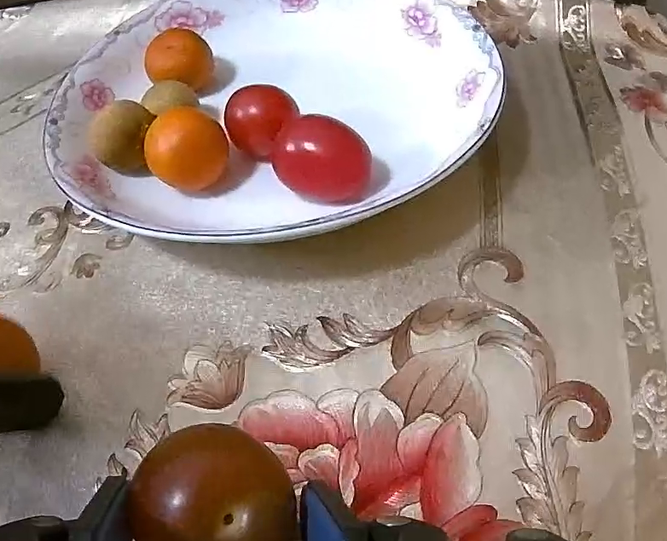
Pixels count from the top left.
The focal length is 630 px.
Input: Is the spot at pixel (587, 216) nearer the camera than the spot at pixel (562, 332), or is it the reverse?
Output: The spot at pixel (562, 332).
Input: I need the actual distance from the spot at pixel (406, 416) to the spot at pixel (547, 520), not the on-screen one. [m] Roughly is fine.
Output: 0.05 m.
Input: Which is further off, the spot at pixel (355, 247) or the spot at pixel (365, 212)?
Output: The spot at pixel (355, 247).
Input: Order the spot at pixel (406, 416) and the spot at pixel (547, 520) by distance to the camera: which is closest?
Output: The spot at pixel (547, 520).
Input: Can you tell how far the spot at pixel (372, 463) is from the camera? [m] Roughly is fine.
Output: 0.17 m.
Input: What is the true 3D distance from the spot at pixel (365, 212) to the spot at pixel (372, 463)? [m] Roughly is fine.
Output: 0.07 m.
